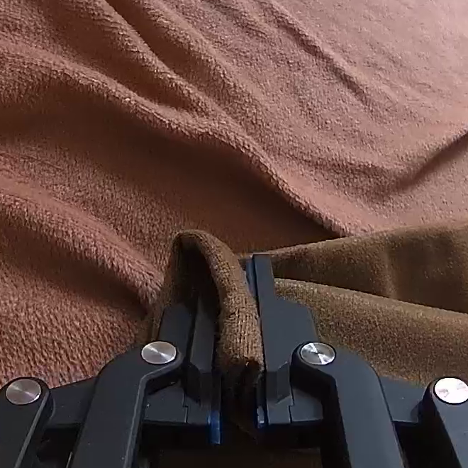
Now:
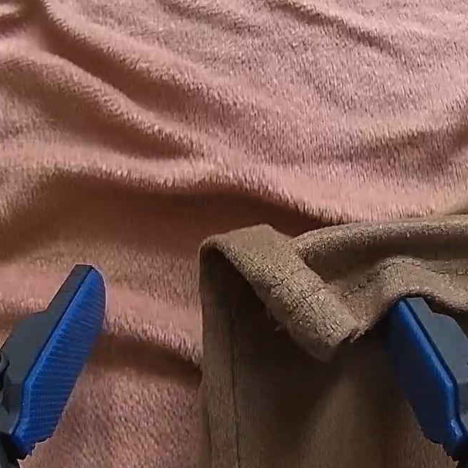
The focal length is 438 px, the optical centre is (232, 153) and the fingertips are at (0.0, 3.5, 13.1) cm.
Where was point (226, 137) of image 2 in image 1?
[221, 110]
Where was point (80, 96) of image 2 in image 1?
[98, 21]
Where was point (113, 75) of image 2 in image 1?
[133, 18]
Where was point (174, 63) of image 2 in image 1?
[190, 32]
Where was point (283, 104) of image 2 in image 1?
[272, 104]
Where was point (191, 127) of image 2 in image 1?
[196, 90]
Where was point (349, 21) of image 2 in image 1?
[337, 62]
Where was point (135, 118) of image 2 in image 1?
[149, 60]
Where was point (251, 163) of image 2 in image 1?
[245, 135]
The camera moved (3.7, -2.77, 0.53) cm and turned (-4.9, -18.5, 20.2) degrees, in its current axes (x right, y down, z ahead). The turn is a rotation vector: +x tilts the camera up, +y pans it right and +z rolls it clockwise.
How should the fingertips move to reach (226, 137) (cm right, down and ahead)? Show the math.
Same point in image 1: (221, 110)
Lens distortion: small
Without the rotation = (221, 110) rotated by (4.9, 18.5, -20.2) degrees = (342, 51)
Shift in x = 342 − 226 = 116 px
Pixels from centre = 342 − 232 = 110 px
Depth = (focal length × move right − pixels from centre × move ahead) ÷ shift = (438 × 3.7 − 110 × 0.53) ÷ 116 = (1620.6 − 58.3) ÷ 116 = 1562.3 ÷ 116 = 13.5 cm
Right of the camera = (x − centre x) × depth ÷ focal length = (226 − 232) × 13.5 ÷ 438 = -0.2 cm
Down from the camera = (y − centre y) × depth ÷ focal length = (137 − 153) × 13.5 ÷ 438 = -0.5 cm
From the fingertips = (right, down, depth) − fingertips = (-0.2, -0.5, 13.5) − (0.0, 3.5, 13.1) = (-0.2, -4.0, 0.4) cm
If I closed now, would that point be between the fingertips? no
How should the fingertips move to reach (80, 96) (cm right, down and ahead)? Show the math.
Same point in image 1: (98, 21)
Lens distortion: noticeable, but triangulation still works here
Without the rotation = (98, 21) rotated by (4.9, 18.5, -20.2) degrees = (197, 18)
Shift in x = 197 − 80 = 117 px
Pixels from centre = 197 − 232 = -35 px
Depth = (focal length × move right − pixels from centre × move ahead) ÷ shift = (438 × 3.7 − (-35) × 0.53) ÷ 117 = (1620.6 − (-18.55)) ÷ 117 = 1639.15 ÷ 117 = 14.0 cm
Right of the camera ≈ -5.1 cm
Down from the camera ≈ -1.9 cm
From the fingertips = (right, down, depth) − fingertips = (-5.1, -1.9, 14.0) − (0.0, 3.5, 13.1) = (-5.1, -5.4, 0.9) cm
If I closed now, would that point be between the fingertips? no
